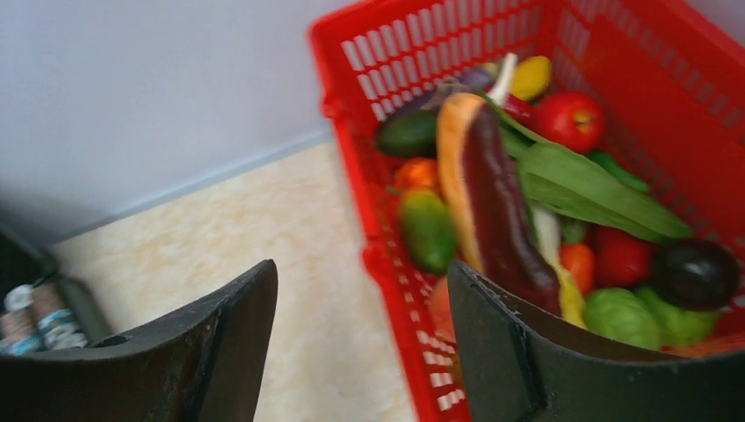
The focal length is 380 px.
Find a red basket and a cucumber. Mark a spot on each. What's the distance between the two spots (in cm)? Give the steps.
Red basket: pixel (637, 52), depth: about 36.4 cm
Cucumber: pixel (404, 136), depth: about 45.8 cm
Gap across the image: about 22.8 cm
Depth gap = 45.8 - 36.4 = 9.4 cm
Straight-line distance = sqrt(gap across the image^2 + depth gap^2) = sqrt(22.8^2 + 9.4^2) = 24.7 cm
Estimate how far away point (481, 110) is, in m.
0.34
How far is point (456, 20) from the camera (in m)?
0.46
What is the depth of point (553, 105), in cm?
42.8
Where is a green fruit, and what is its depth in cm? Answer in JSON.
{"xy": [428, 230], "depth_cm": 36.0}
